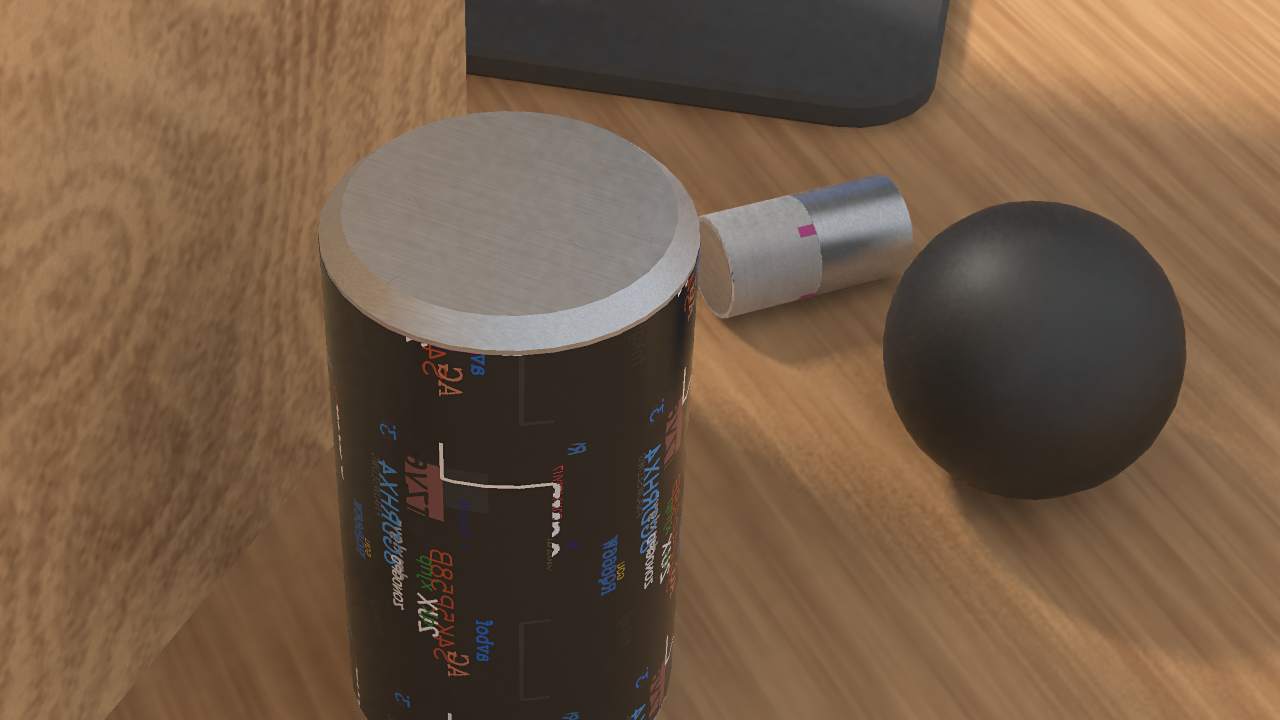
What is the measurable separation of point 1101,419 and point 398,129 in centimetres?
16.6

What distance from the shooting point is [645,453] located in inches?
15.20

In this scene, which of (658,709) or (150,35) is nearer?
(150,35)

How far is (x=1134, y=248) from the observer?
0.47 m

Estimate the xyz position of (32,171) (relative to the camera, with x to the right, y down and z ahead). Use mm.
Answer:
(-101, -31, 364)

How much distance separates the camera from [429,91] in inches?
19.62

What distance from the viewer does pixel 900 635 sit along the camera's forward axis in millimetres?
470

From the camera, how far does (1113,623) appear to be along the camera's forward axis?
18.71 inches

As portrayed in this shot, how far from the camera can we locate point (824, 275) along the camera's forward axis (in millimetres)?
541

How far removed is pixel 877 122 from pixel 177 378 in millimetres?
248

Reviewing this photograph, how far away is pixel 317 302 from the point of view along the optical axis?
0.48 metres

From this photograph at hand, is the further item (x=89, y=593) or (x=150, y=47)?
(x=89, y=593)

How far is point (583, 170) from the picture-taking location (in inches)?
15.23

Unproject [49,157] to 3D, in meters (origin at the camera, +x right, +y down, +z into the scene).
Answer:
(-0.099, -0.034, 0.367)

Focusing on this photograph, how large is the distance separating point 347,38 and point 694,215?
0.351 ft

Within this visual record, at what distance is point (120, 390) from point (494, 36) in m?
0.24
